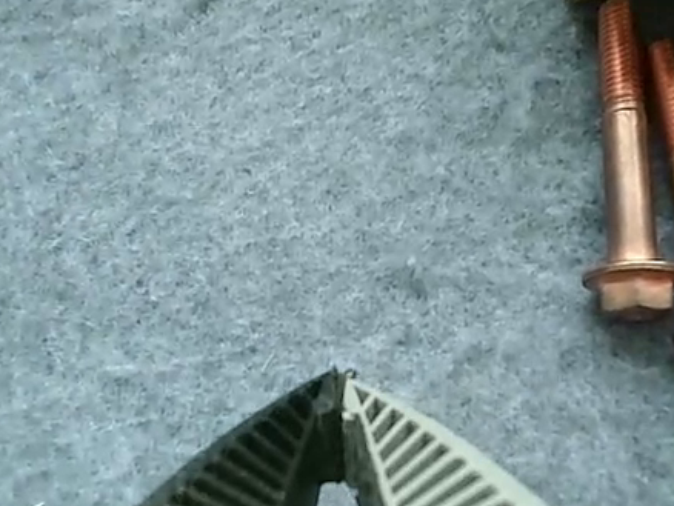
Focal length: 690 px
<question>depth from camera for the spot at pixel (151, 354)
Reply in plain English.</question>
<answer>It's about 0.175m away.</answer>
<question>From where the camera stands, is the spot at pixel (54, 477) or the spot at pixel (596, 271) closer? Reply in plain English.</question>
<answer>The spot at pixel (596, 271) is nearer the lens.</answer>
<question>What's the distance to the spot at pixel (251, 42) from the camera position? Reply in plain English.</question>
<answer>The depth is 0.187m.</answer>
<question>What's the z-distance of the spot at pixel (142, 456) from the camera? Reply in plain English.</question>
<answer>Approximately 0.169m.</answer>
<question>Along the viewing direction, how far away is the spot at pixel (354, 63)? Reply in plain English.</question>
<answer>0.178m or so.</answer>
